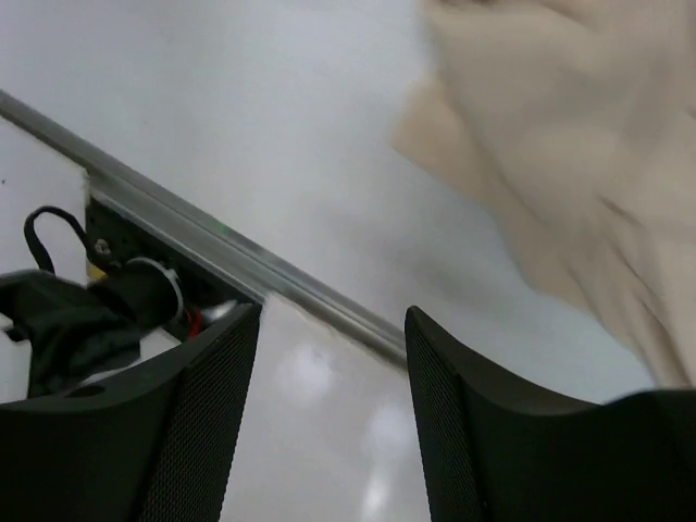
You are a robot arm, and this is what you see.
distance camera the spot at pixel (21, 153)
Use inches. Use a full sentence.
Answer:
The spot at pixel (21, 153) is at a depth of 16.0 inches.
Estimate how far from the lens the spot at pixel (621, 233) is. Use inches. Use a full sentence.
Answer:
The z-distance from the camera to the spot at pixel (621, 233) is 8.2 inches.
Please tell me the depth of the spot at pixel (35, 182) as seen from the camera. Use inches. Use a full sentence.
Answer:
The spot at pixel (35, 182) appears at a camera distance of 16.4 inches.
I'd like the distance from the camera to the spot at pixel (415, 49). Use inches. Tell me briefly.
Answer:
The spot at pixel (415, 49) sits 8.9 inches from the camera.
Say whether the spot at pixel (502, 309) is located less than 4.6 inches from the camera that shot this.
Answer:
Nope
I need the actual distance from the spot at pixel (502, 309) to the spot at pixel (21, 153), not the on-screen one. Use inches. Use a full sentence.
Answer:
A straight line from the spot at pixel (502, 309) to the spot at pixel (21, 153) would be 18.0 inches long.
